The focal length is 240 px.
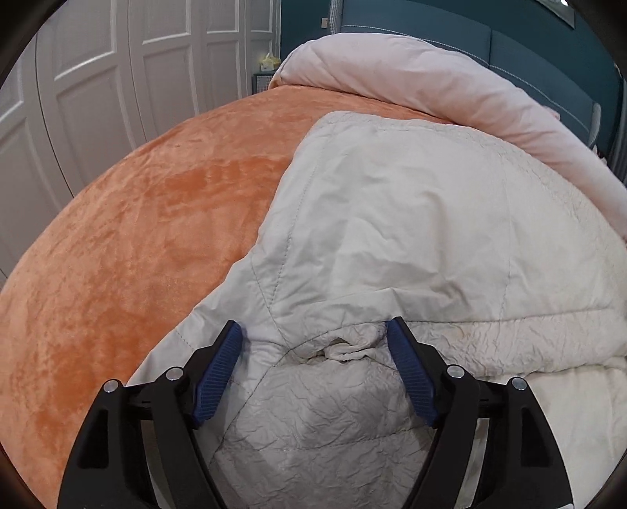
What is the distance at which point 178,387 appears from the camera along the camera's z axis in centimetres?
6.3

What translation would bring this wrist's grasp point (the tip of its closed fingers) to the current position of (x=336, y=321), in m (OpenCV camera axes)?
(0.010, -0.008, -0.022)

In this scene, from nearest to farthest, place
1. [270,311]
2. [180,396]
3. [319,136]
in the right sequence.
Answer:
[180,396], [270,311], [319,136]

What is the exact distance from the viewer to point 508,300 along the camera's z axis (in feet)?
0.312

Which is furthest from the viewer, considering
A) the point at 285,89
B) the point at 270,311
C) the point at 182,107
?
the point at 182,107

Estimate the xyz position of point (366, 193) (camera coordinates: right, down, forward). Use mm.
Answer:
(28, -37, 125)

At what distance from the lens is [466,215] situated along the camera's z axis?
10.6 centimetres

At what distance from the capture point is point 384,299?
10.9cm

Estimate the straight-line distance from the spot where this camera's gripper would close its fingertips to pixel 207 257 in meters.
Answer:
0.083

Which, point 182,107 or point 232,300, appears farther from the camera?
point 182,107

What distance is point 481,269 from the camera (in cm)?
10.0

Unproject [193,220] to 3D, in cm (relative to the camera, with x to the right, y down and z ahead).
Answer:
(-9.6, -3.4, 17.3)

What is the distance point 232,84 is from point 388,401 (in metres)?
1.621

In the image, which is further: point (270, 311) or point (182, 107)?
point (182, 107)

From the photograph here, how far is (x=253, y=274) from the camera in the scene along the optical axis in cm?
12.0

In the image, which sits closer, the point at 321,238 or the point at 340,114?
the point at 321,238

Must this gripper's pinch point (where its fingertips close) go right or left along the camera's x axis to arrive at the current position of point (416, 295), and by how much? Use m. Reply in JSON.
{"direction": "right", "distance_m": 0.048}

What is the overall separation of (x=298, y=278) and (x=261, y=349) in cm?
3.9

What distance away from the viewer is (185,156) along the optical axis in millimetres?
250

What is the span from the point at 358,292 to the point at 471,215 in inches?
2.84

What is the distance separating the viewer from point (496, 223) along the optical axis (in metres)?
0.103

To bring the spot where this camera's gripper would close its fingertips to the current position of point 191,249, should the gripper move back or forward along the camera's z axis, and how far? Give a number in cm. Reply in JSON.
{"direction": "forward", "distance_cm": 2.3}

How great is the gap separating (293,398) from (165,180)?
0.241 m

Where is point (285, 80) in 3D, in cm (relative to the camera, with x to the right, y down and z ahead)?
(-9.4, -57.7, 60.4)

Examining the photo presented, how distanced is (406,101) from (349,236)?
24.84 inches

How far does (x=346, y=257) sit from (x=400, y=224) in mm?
32

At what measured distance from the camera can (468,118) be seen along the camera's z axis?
467mm
